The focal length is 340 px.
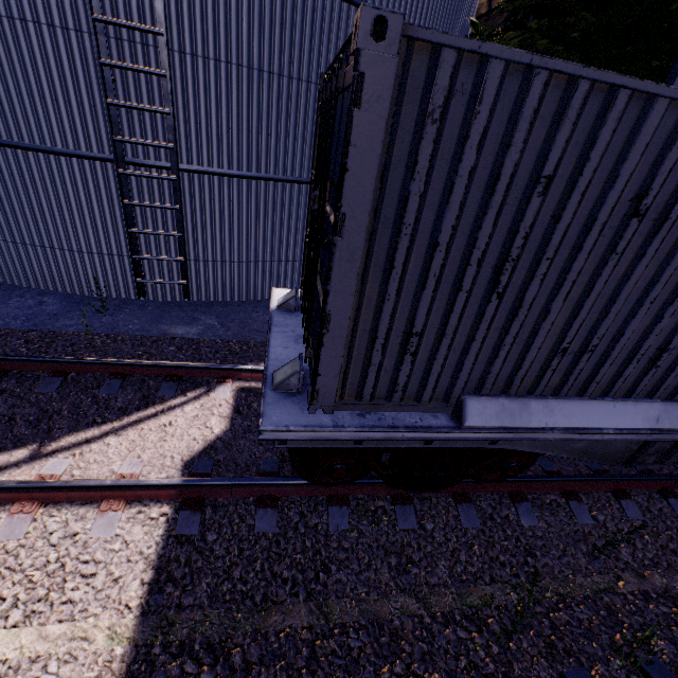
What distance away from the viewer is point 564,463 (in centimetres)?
492

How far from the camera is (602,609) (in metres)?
3.44

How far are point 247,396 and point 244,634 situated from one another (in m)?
2.87

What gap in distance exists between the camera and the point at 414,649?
2.92 metres

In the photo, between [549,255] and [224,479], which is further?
[224,479]

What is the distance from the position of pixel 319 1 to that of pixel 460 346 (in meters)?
6.89

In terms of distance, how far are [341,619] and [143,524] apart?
2.11 meters

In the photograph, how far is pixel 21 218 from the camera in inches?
259

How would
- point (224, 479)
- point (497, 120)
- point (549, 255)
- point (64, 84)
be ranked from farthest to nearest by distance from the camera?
point (64, 84), point (224, 479), point (549, 255), point (497, 120)

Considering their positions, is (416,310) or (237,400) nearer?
(416,310)

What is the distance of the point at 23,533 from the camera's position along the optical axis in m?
3.16

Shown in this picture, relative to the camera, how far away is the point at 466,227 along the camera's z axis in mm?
2344

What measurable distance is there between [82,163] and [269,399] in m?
6.29

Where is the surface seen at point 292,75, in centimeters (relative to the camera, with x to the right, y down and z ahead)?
(-86, -494, 636)

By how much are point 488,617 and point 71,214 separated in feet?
29.3

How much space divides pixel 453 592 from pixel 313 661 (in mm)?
1508

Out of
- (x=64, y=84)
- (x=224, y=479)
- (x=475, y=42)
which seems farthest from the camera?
(x=64, y=84)

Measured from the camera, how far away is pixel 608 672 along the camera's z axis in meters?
2.94

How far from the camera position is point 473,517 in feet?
13.0

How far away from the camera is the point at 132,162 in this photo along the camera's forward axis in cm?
619

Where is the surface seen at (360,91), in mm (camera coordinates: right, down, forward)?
(117, -1333, 1827)

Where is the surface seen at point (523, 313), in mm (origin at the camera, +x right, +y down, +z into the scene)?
(1497, -210, 2746)
